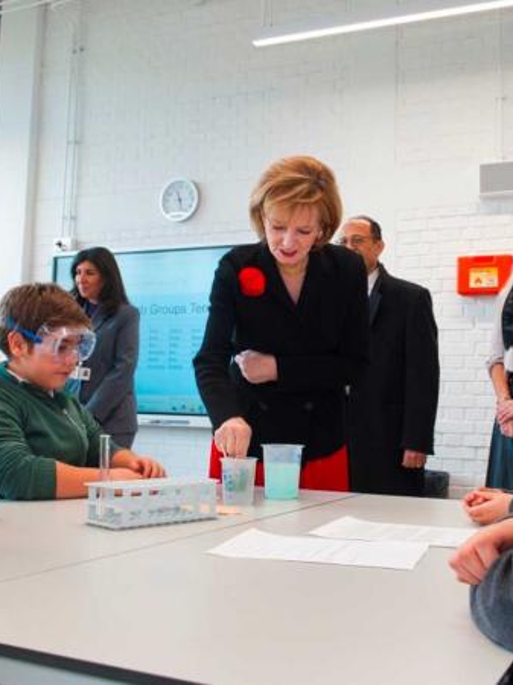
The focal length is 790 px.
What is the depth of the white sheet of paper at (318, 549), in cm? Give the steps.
Edges: (223, 542), (423, 556)
True size: about 31.8 cm
Apparent size = sqrt((423 - 223)^2 + (556 - 542)^2) = 200 px
Distance = focal length * true size / apparent size = 790 * 31.8 / 200 = 125.6 cm
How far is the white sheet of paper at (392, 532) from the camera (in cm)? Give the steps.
Edges: (321, 525), (467, 538)
True size: about 26.6 cm
Apparent size = sqrt((467 - 321)^2 + (538 - 525)^2) = 147 px
Distance = focal length * true size / apparent size = 790 * 26.6 / 147 = 143.0 cm
